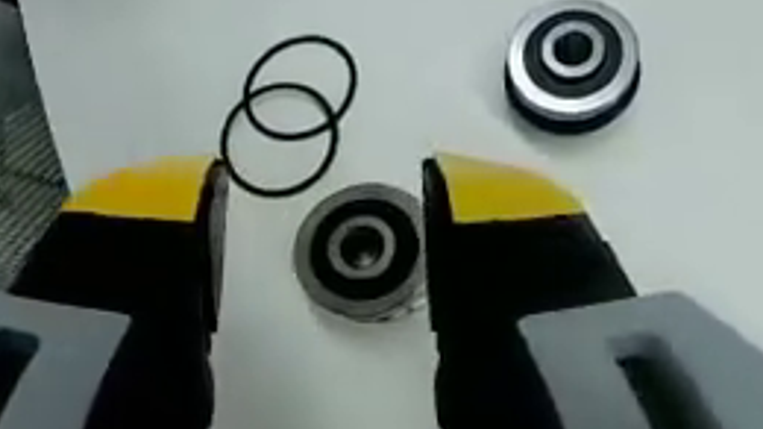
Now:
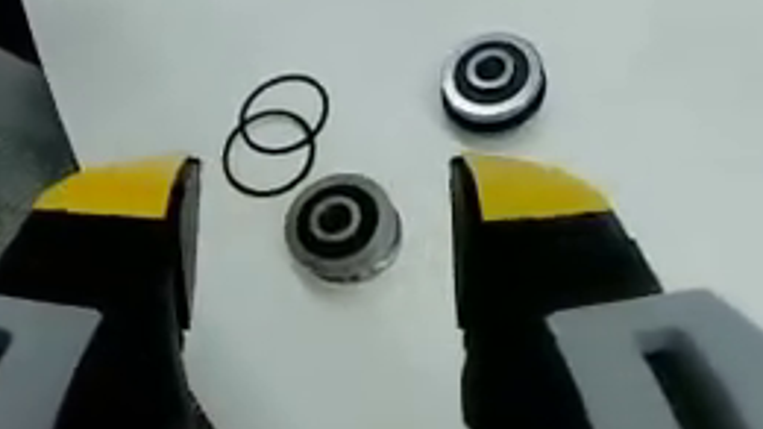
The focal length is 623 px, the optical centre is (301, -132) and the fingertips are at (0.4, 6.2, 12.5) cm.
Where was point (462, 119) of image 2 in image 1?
[533, 114]
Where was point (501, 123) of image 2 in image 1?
[583, 123]
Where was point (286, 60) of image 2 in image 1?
[304, 21]
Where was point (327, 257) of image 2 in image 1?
[350, 297]
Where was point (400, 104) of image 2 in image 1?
[450, 88]
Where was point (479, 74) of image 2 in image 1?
[558, 57]
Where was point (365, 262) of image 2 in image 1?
[399, 304]
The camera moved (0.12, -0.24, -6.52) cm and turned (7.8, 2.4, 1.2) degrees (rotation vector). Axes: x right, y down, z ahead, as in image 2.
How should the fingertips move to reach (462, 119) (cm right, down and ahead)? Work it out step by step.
Same point in image 1: (533, 114)
Lens distortion: significant, but it mostly cancels in the depth
Corrected for the turn = (533, 114) rotated by (-7.8, -2.4, -1.2) degrees = (524, 208)
Parallax in y = 208 - 119 = 89 px
Pixels from centre = 208 - (-132) = 340 px
Depth = (focal length * move down - pixels from centre * move ahead) / parallax = (623 * (-0.24) - 340 * (-6.52)) / 89 = (-149.52 - (-2216.8)) / 89 = 2067.28 / 89 = 23.2 cm
Right of the camera ~ 6.5 cm
Down from the camera ~ 10.2 cm
Offset = (right, down, depth) - fingertips = (6.5, 10.2, 23.2) - (0.4, 6.2, 12.5) = (6.1, 4.0, 10.7) cm
Between the fingers? no
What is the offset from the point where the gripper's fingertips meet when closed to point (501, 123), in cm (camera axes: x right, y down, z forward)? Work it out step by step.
Same point in image 1: (583, 123)
Lens distortion: significant, but it mostly cancels in the depth
Corrected for the turn = (583, 123) rotated by (-7.8, -2.4, -1.2) degrees = (576, 216)
Parallax in y = 216 - 123 = 93 px
Pixels from centre = 216 - (-132) = 348 px
Depth = (focal length * move down - pixels from centre * move ahead) / parallax = (623 * (-0.24) - 348 * (-6.52)) / 93 = (-149.52 - (-2268.96)) / 93 = 2119.44 / 93 = 22.8 cm
Right of the camera ~ 8.1 cm
Down from the camera ~ 10.3 cm
Offset = (right, down, depth) - fingertips = (8.1, 10.3, 22.8) - (0.4, 6.2, 12.5) = (7.7, 4.1, 10.3) cm
Between the fingers? no
